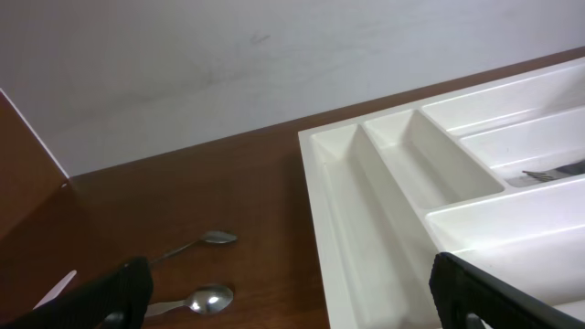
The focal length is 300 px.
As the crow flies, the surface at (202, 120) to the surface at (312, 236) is 37.7 centimetres.
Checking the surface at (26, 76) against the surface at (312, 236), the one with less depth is the surface at (312, 236).
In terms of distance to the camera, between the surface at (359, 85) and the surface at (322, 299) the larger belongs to the surface at (359, 85).
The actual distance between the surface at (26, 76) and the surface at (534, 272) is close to 79.6 centimetres.
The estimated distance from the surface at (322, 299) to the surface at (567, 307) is 16.9 centimetres.
